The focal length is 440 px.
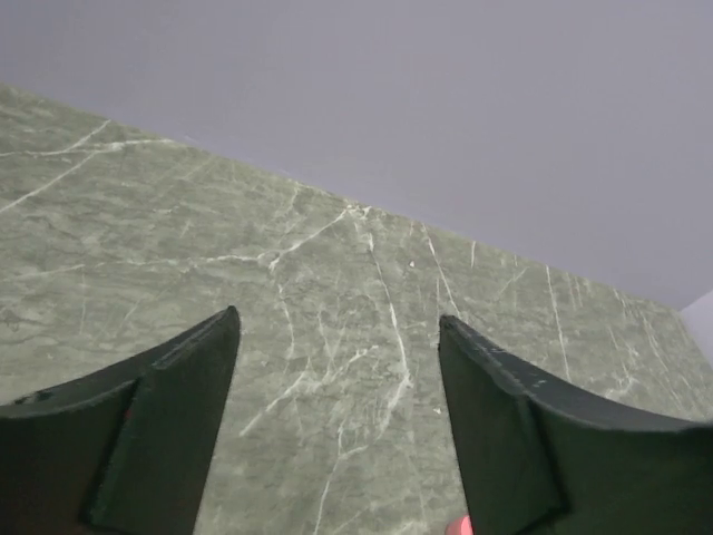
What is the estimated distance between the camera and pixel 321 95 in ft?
1.627

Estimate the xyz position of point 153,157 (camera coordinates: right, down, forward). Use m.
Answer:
(-0.226, -0.126, 0.486)

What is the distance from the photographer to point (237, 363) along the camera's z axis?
1.227ft

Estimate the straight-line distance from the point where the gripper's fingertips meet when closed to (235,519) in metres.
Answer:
0.229

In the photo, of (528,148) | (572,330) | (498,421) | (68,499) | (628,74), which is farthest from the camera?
(572,330)

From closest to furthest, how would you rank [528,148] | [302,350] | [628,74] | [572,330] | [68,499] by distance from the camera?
[68,499], [302,350], [628,74], [528,148], [572,330]

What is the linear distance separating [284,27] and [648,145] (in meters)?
0.480

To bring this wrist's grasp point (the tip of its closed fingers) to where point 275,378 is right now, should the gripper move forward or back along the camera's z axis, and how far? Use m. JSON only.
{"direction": "forward", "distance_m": 0.231}

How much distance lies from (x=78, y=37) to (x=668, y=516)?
567 mm

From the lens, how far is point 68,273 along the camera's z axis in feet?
1.179

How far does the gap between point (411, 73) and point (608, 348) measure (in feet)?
1.601

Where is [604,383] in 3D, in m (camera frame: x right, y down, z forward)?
(0.336, 0.153, 0.582)

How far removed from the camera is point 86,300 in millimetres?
351

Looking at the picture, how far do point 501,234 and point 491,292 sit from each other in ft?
0.384

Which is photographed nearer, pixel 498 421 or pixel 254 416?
pixel 498 421

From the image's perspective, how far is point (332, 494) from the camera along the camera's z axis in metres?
0.338

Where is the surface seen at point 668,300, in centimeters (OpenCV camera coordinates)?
(59.8, 5.7, 82.2)

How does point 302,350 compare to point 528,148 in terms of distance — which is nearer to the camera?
point 302,350

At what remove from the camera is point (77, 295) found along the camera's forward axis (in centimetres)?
35.1

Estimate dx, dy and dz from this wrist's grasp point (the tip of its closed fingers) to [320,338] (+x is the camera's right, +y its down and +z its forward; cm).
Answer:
(-2.8, 4.9, 27.9)

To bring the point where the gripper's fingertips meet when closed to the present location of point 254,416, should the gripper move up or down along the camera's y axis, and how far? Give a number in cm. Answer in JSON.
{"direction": "down", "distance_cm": 10.0}

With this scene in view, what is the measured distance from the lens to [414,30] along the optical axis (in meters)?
0.448

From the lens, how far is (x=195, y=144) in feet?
1.735

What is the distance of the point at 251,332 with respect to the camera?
39.9 centimetres

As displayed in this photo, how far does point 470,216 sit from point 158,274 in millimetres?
435

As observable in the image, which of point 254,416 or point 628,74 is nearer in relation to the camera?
point 254,416

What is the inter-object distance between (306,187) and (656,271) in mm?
629
